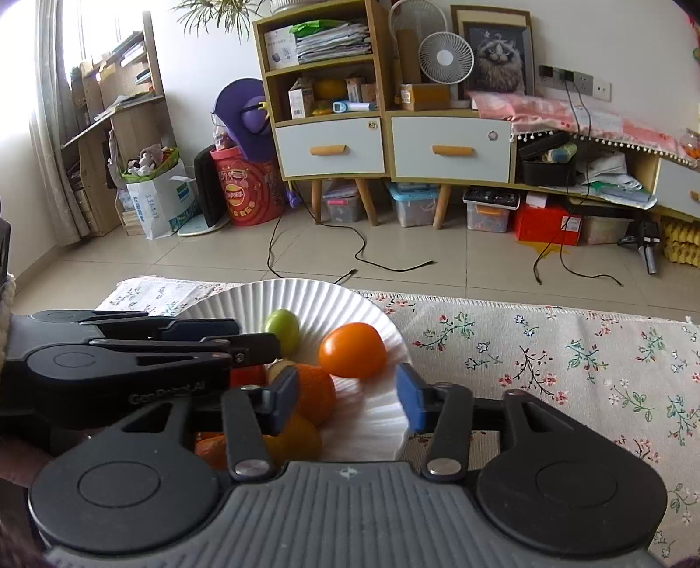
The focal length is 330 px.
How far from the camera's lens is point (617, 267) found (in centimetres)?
78.9

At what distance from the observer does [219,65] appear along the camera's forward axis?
1.079m

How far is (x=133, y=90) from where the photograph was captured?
52.18 inches

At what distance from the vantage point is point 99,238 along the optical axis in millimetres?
1664

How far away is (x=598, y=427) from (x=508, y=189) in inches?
37.28

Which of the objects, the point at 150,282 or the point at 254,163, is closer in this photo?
the point at 150,282

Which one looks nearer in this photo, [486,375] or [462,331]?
[486,375]

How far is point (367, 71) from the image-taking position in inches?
37.79

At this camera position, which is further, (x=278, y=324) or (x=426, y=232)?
(x=426, y=232)

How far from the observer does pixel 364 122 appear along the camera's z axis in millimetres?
897

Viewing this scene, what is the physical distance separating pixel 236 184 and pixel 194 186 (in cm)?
41.3

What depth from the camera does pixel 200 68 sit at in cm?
110.7

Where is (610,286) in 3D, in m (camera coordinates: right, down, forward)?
(0.777, -0.030, 0.727)

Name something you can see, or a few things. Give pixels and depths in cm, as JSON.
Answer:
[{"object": "floral cloth", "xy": [547, 358], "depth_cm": 21.6}, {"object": "white fluted paper plate", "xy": [323, 301], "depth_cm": 24.1}, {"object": "orange tomato", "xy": [353, 349], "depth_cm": 17.2}]

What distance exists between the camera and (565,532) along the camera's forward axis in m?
0.032

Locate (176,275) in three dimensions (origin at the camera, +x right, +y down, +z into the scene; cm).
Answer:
(-63.6, -7.9, 109.1)

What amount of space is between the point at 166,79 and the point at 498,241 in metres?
1.711

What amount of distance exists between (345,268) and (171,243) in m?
0.898
